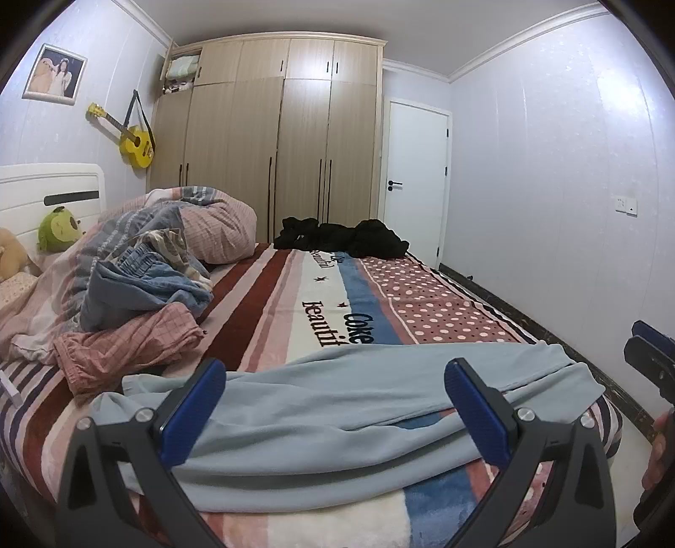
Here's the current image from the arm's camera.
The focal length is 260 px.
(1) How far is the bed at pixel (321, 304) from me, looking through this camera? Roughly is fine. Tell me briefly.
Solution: Depth: 0.7 metres.
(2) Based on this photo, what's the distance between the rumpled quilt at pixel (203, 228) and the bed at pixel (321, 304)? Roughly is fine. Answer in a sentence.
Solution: They're about 0.5 metres apart.
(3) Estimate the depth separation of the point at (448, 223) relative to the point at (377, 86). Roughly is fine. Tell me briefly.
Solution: Just about 1.0 metres.
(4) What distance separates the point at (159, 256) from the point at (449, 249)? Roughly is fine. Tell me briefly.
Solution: Best guess: 3.0 metres.
